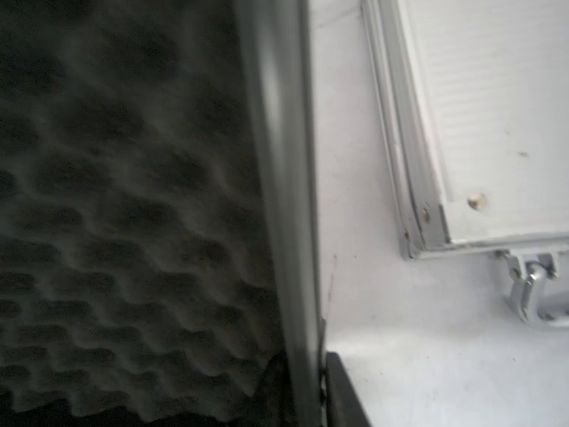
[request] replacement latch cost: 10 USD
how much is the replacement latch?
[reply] 10 USD
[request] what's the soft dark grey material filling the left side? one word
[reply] Foam
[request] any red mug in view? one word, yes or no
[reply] No
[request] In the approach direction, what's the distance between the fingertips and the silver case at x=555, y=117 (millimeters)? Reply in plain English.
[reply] About 54mm.
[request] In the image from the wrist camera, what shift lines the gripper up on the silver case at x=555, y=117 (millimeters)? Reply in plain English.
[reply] Translate 107mm right and 78mm up.
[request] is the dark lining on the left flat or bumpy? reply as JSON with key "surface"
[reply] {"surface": "bumpy"}
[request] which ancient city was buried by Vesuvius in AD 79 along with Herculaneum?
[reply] Pompeii
